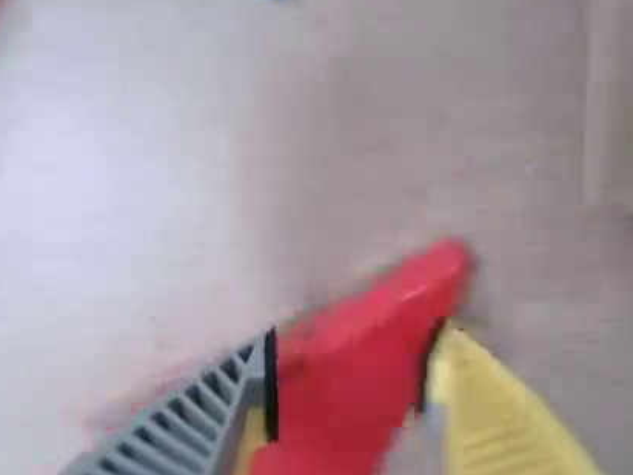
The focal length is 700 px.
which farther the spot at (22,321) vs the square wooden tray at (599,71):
The spot at (22,321)
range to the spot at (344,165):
11.4 centimetres
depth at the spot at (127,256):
12.4 centimetres
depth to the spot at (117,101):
10.9 centimetres
